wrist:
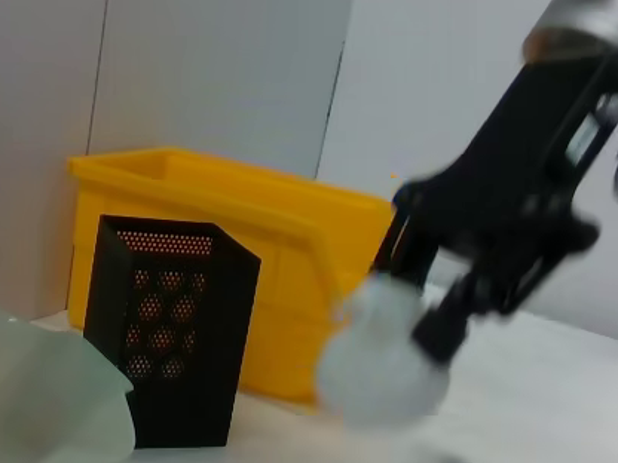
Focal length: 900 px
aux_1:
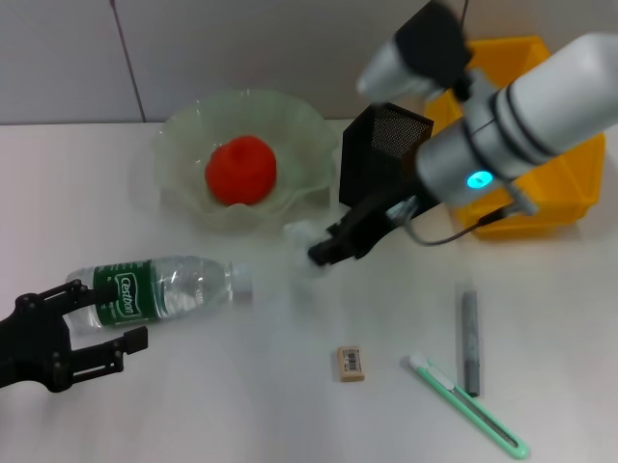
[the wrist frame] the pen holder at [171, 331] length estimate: 13.2 cm
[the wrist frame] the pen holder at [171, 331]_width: 9.1 cm
